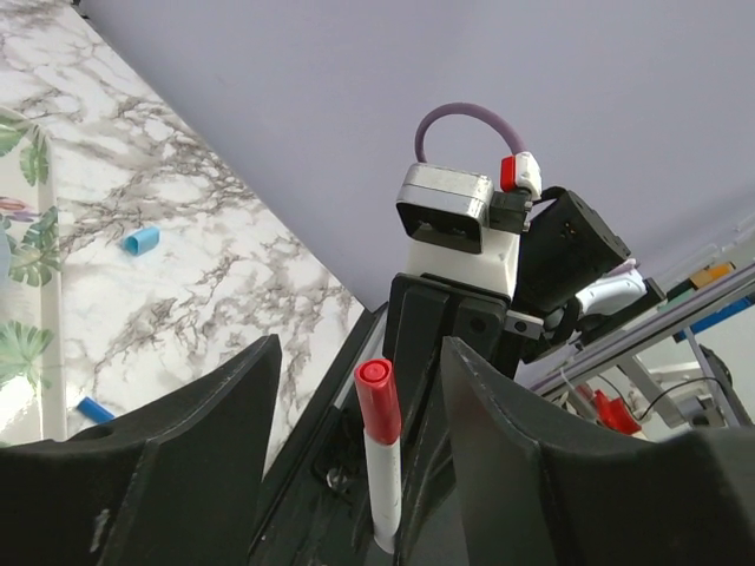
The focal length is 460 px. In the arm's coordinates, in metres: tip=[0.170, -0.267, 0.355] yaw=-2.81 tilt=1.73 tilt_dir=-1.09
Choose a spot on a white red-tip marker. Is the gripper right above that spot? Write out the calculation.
White red-tip marker: pixel (373, 376)
Spot straight below the gripper: below the image
Error right in the image ≈ 0.003 m
Error up in the image ≈ -0.012 m, ignoring height (the point only appears above the landing spot because of the viewpoint)
Image right, in the arm's axes = (cos(yaw), sin(yaw)) = (cos(-2.81), sin(-2.81)) = (-0.946, -0.326)
Image up, in the arm's axes = (-sin(yaw), cos(yaw)) = (0.326, -0.946)
Move = error right × image right + error up × image up = 0.003 × (-0.946, -0.326) + (-0.012) × (0.326, -0.946) = (-0.007, 0.010) m
New position = tip + move = (0.170, -0.267) + (-0.007, 0.010) = (0.163, -0.257) m
Length of the move = √((-0.007)² + 0.010²) = 0.012 m
Lined up (within 0.02 m)? 0.012 < 0.02, so yes
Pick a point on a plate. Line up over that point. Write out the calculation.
Plate: pixel (32, 382)
Spot straight below the gripper: below the image
Error right in the image ≈ -0.085 m
Error up in the image ≈ 0.147 m
Image right, in the arm's axes = (cos(yaw), sin(yaw)) = (cos(-2.81), sin(-2.81)) = (-0.946, -0.326)
Image up, in the arm's axes = (-sin(yaw), cos(yaw)) = (0.326, -0.946)
Move = error right × image right + error up × image up = -0.085 × (-0.946, -0.326) + 0.147 × (0.326, -0.946) = (0.128, -0.111) m
New position = tip + move = (0.170, -0.267) + (0.128, -0.111) = (0.298, -0.378) m
Length of the move = √(0.128² + (-0.111)²) = 0.169 m
Lined up before moving (within 0.02 m)? 0.169 ≥ 0.02, so no
